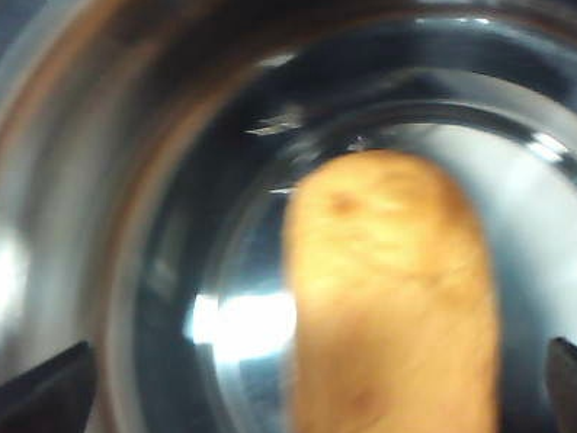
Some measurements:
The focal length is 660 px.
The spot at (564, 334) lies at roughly 19.8 cm from the camera.
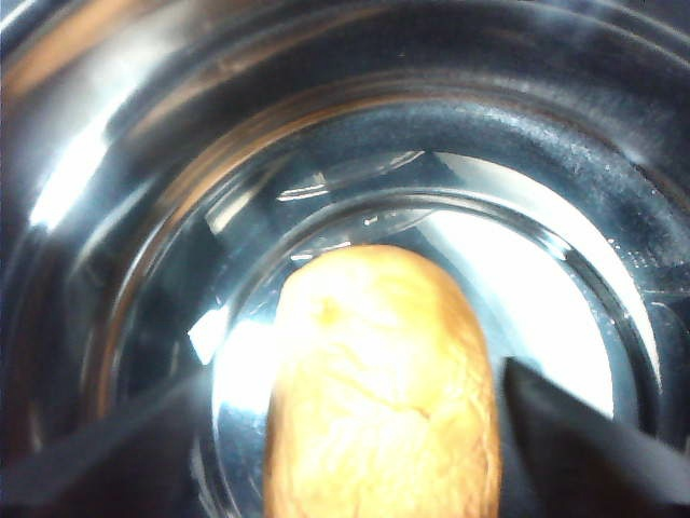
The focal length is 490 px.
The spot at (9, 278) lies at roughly 10.6 cm from the camera.
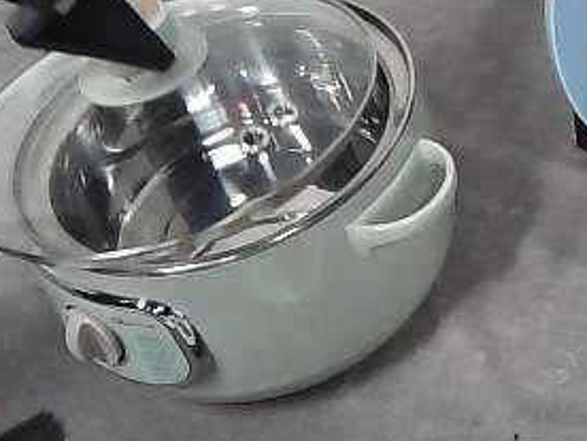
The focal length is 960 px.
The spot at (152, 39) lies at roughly 53.0 cm from the camera.
